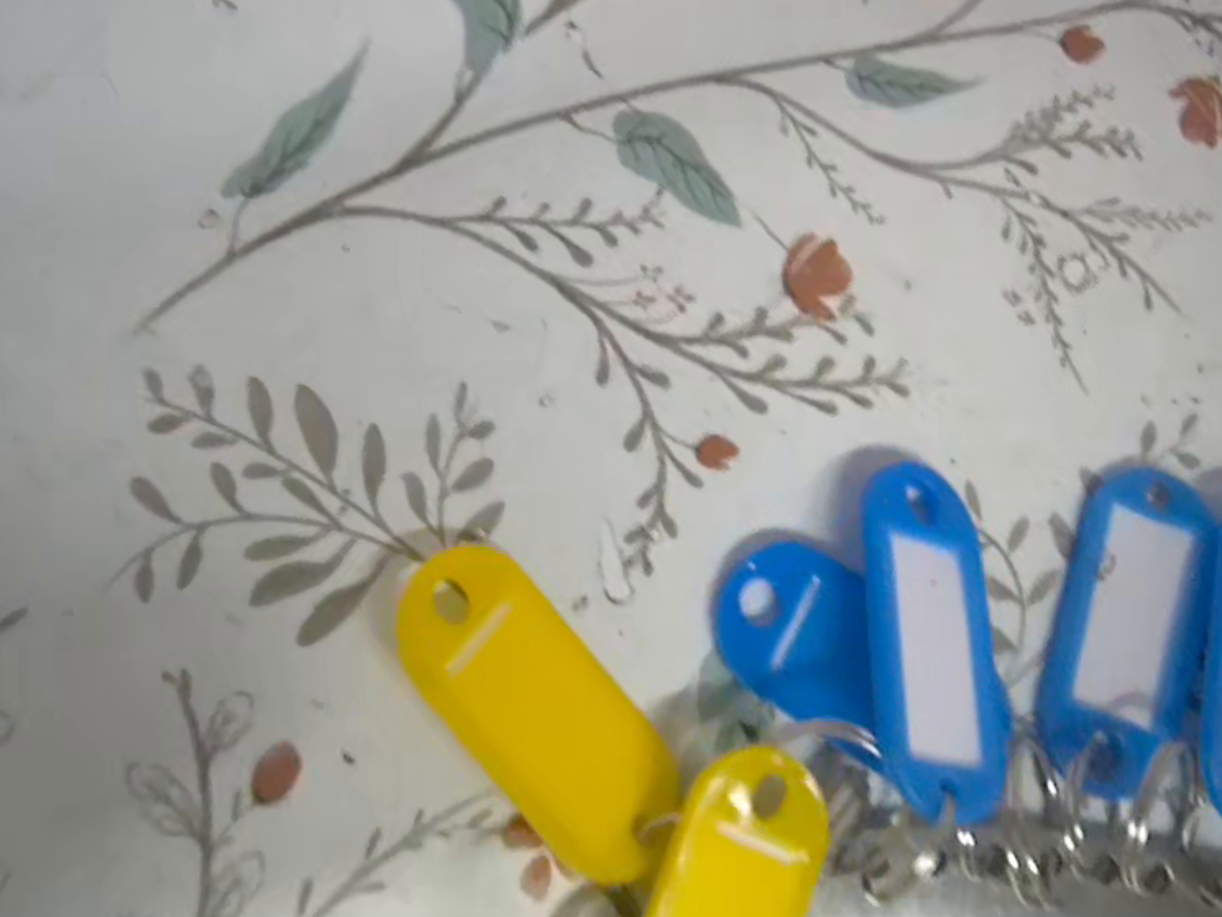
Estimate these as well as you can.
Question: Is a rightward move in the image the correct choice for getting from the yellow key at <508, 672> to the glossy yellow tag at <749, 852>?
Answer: Yes.

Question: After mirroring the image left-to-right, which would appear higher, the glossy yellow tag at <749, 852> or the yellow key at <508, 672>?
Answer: The yellow key.

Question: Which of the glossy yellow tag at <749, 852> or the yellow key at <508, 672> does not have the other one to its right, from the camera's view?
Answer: The glossy yellow tag.

